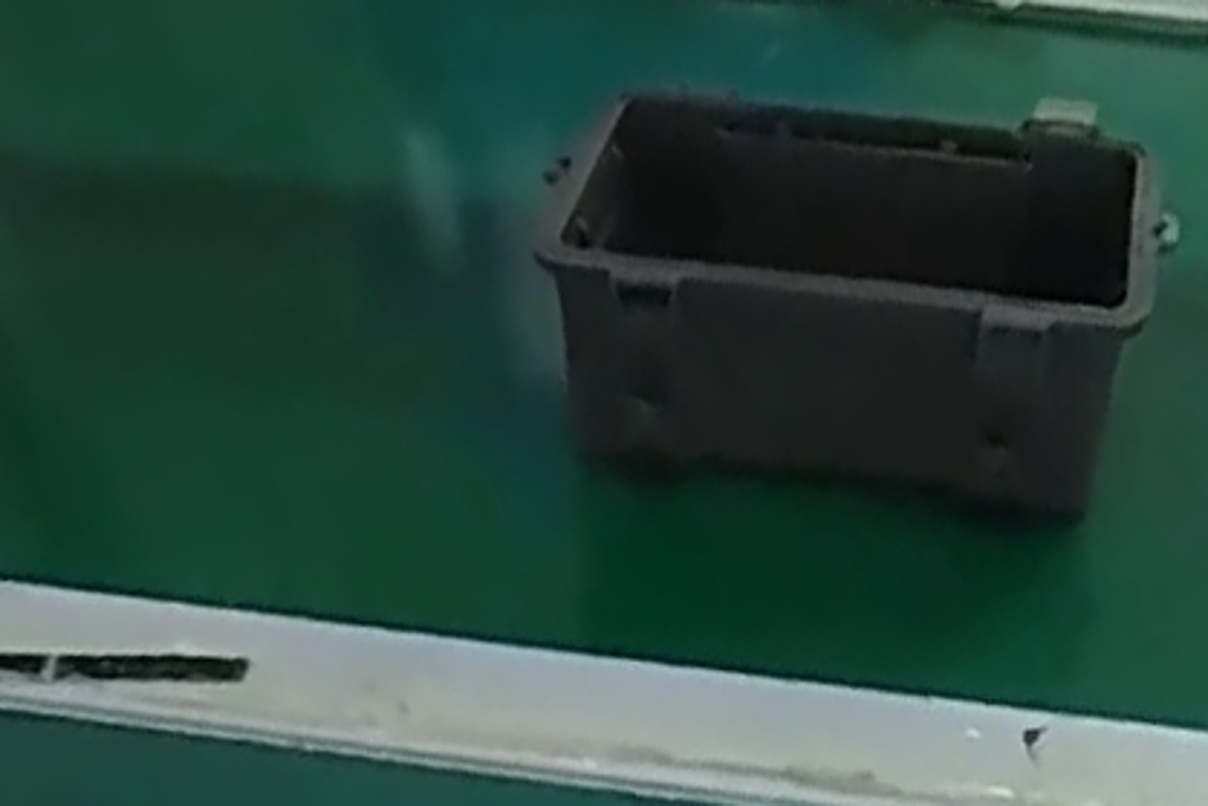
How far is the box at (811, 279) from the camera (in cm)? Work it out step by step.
Opposite edges: (535, 235), (1151, 311)
True span ≈ 19.2 cm
Apparent span = √((1151 - 535)² + (311 - 235)²) = 621 px
Focal length ≈ 1730 px
Distance from the camera = focal length × true span / apparent span = 1730 × 19.2 / 621 = 53.5 cm
